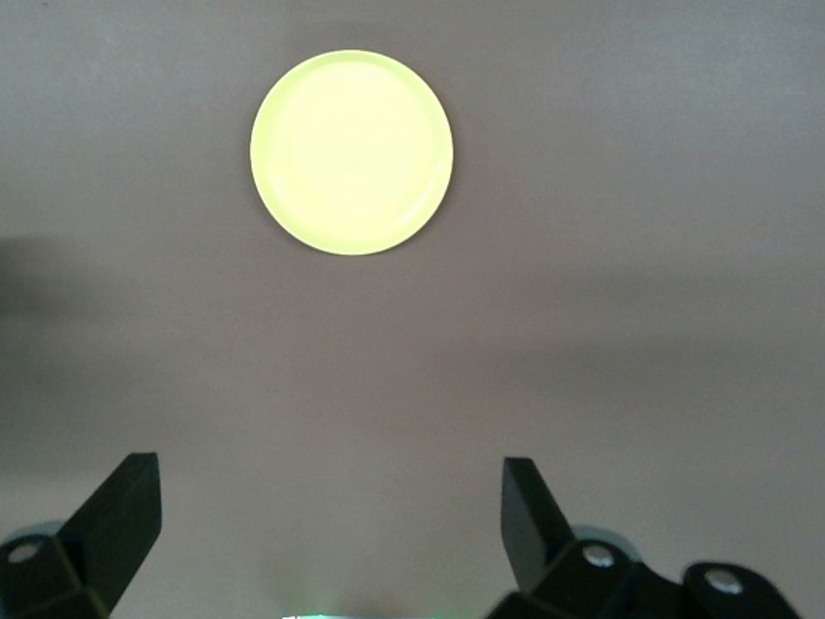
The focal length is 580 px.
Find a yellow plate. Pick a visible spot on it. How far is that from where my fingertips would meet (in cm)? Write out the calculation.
Where the fingertips would meet: pixel (337, 472), depth ≈ 16.4 cm
Yellow plate: pixel (350, 151), depth ≈ 54.1 cm
Ahead = object depth − fingertip depth = 54.1 − 16.4 = 37.7 cm
Right of the fingertips ≈ -1.3 cm
Down from the fingertips ≈ -16.0 cm
Distance = √(ahead² + right² + down²) = √(37.7² + (-1.3)² + (-16.0)²) = 41.0 cm
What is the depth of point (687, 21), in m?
0.517
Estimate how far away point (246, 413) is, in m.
0.593
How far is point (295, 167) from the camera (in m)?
0.544
